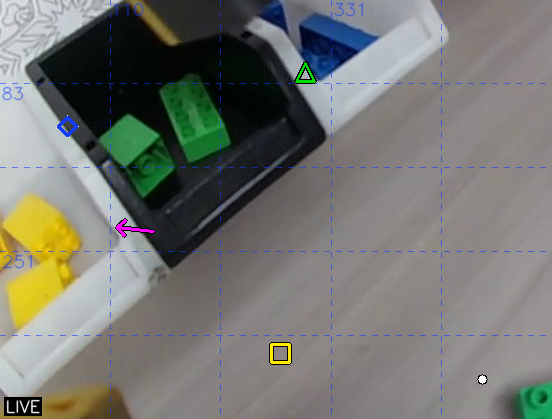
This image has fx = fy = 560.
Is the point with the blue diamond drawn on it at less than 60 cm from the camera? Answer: Yes.
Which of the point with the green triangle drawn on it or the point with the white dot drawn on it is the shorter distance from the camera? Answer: point with the white dot drawn on it
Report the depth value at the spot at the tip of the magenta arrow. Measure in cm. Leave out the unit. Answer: 28.2
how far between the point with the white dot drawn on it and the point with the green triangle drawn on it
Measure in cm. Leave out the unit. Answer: 19.7
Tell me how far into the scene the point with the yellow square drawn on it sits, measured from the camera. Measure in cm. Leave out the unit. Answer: 28.2
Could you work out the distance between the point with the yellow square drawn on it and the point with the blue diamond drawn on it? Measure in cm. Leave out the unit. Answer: 17.3
